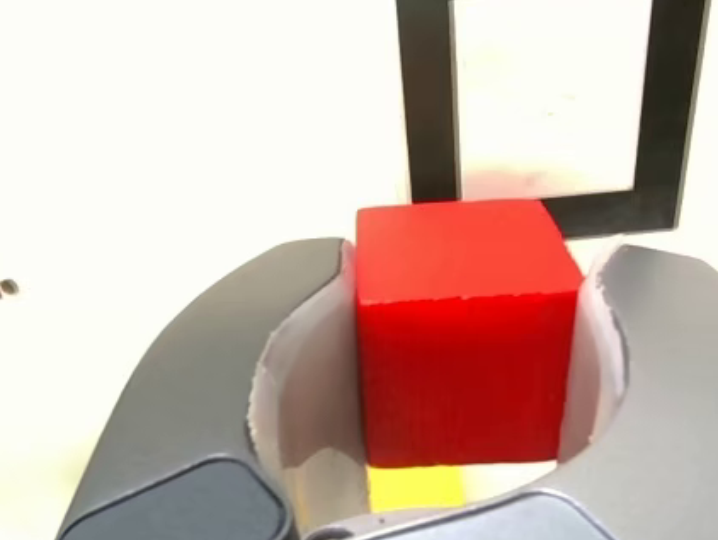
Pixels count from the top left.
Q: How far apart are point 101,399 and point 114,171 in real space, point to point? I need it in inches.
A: 4.3 inches
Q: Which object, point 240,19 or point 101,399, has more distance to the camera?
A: point 101,399
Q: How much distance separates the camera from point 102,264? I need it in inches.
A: 10.3 inches
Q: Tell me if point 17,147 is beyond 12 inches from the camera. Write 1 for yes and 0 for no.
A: 0
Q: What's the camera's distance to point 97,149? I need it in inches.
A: 9.4 inches
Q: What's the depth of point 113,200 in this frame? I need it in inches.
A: 9.7 inches
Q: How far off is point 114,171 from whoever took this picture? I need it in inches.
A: 9.5 inches
